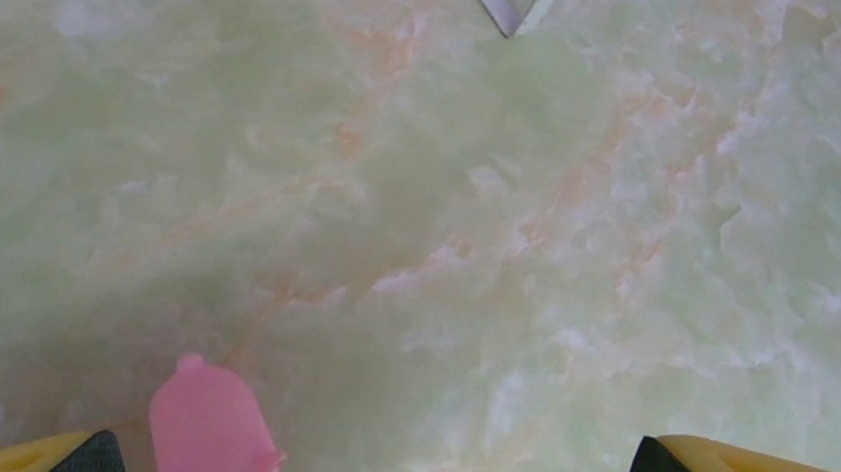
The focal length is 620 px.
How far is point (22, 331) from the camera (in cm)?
18.1
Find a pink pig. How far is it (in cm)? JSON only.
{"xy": [219, 456], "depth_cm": 15.7}
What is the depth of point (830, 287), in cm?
26.3
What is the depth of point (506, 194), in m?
0.24
